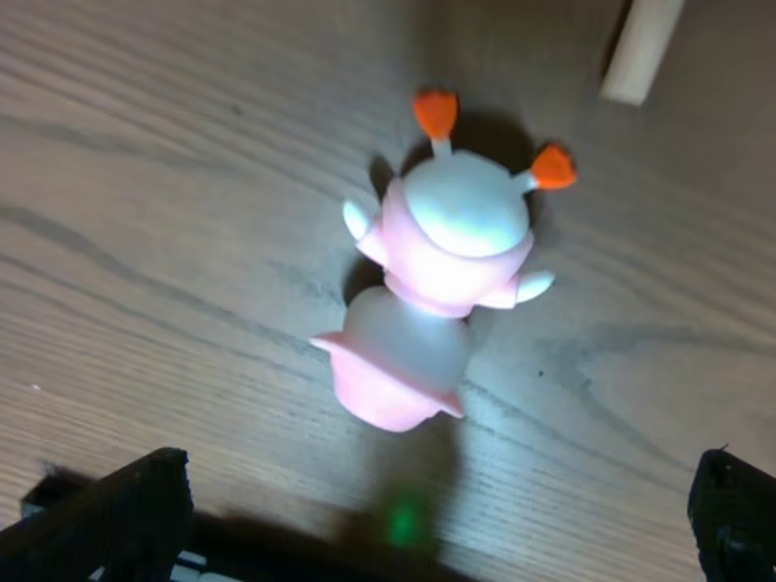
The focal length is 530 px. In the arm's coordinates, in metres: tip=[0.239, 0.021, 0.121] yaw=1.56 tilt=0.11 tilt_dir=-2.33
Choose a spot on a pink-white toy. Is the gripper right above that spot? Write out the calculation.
Pink-white toy: pixel (448, 236)
Where the gripper would land: (451, 290)
Gap right in the image ≈ -0.002 m
Gap up in the image ≈ 0.020 m
Image right, in the arm's axes = (cos(yaw), sin(yaw)) = (cos(1.56), sin(1.56)) = (0.011, 1.000)
Image up, in the arm's axes = (-sin(yaw), cos(yaw)) = (-1.000, 0.011)
Move = gap right · image right + gap up · image up = -0.002 · (0.011, 1.000) + 0.020 · (-1.000, 0.011) = (-0.020, -0.002) m
Target = tip + move = (0.239, 0.021) + (-0.020, -0.002) = (0.219, 0.019) m
Distance to move = √((-0.020)² + (-0.002)²) = 0.02010 m
Lined up (within 0.02 m)? 0.02010 ≥ 0.02, so no
